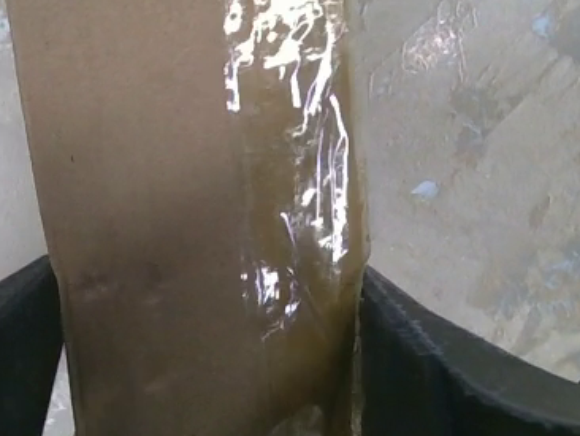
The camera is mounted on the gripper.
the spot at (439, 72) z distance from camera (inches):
9.0
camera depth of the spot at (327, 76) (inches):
4.5
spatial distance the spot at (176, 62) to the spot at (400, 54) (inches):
5.3
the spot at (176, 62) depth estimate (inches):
4.2
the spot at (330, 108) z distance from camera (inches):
4.5
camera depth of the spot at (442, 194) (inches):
9.4
